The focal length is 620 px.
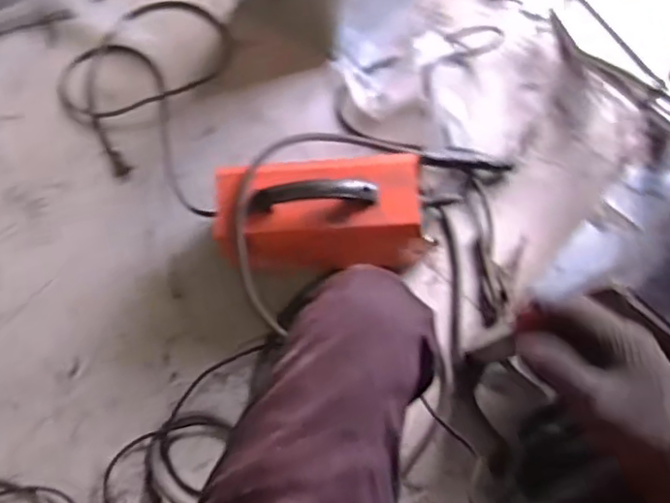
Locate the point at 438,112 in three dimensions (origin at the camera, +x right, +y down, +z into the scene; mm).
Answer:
(193, -264, 1175)

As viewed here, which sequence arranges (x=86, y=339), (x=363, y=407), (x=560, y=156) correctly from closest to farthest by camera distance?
1. (x=363, y=407)
2. (x=86, y=339)
3. (x=560, y=156)

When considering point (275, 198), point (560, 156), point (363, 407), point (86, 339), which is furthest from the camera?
point (560, 156)

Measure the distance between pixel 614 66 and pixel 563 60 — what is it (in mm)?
103

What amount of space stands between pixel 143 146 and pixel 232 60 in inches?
9.77

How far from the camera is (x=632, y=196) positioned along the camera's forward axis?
39.28 inches

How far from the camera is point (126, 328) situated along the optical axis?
1067 mm

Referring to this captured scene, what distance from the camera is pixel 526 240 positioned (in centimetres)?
112.4

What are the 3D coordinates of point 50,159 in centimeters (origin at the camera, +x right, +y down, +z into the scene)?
(-54.1, -17.6, 113.5)

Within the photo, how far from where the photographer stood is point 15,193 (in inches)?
43.74

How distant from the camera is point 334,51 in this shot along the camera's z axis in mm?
1196

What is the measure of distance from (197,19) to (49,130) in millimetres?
366

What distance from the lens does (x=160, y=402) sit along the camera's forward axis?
103.4 centimetres

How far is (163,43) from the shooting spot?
119.6 centimetres

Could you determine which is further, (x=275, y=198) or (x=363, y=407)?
(x=275, y=198)

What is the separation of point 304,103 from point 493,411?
0.642m

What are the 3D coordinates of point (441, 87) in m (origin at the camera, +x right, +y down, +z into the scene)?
(0.197, -0.310, 1.166)

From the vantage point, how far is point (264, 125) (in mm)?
1155

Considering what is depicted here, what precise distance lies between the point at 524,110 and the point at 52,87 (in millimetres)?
919

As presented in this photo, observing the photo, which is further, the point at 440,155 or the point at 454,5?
the point at 454,5

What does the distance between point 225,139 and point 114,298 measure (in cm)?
35.5

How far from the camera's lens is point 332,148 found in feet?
3.686

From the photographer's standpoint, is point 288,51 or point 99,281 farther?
point 288,51
